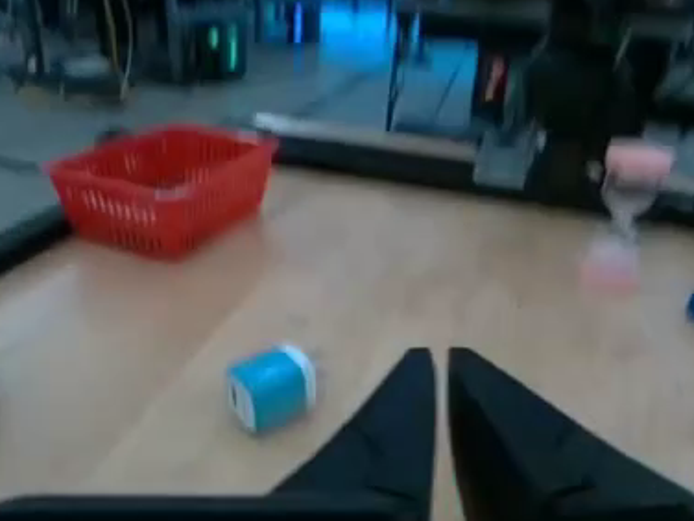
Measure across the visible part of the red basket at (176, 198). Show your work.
True span: about 15.6 cm
Edge pixels: (67, 215), (269, 171)
Span in pixels = sqrt((269 - 67)^2 + (215 - 171)^2) = 207 px
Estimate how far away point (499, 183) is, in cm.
57.0
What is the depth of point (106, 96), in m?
3.86
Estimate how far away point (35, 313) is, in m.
0.36
